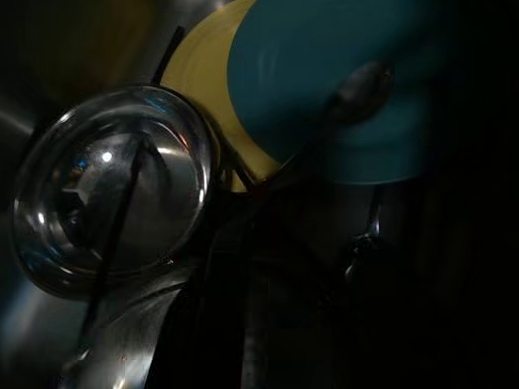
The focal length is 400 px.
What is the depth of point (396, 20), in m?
0.319
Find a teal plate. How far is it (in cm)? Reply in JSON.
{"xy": [350, 9], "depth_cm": 33.5}
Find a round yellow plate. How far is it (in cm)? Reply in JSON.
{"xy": [195, 68], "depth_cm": 38.2}
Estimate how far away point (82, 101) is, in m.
0.326
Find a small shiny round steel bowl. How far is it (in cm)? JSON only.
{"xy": [74, 175], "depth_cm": 31.8}
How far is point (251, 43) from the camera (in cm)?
34.3
